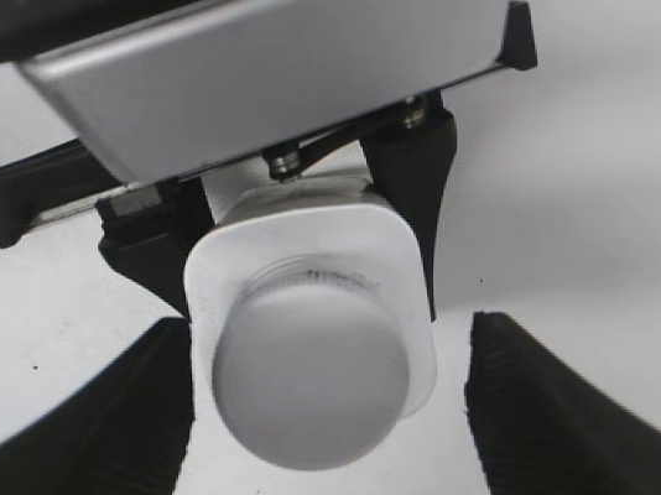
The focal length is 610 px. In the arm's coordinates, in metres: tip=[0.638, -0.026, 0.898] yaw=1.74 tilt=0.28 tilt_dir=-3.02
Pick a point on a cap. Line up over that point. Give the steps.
Cap: at (313, 387)
Spot straight below the gripper: (333, 361)
Error right in the picture ≈ -0.004 m
Error up in the picture ≈ -0.003 m
Picture right, in the arm's axes = (cos(yaw), sin(yaw)) = (cos(1.74), sin(1.74)) = (-0.168, 0.986)
Picture up, in the arm's axes = (-sin(yaw), cos(yaw)) = (-0.986, -0.168)
Move = error right × picture right + error up × picture up = -0.004 × (-0.168, 0.986) + (-0.003) × (-0.986, -0.168) = (0.004, -0.003) m
Target = tip + move = (0.638, -0.026) + (0.004, -0.003) = (0.642, -0.029) m
Length of the move = √(0.004² + (-0.003)²) = 0.005 m
Lined up already (within 0.02 m)? 0.005 < 0.02, so yes
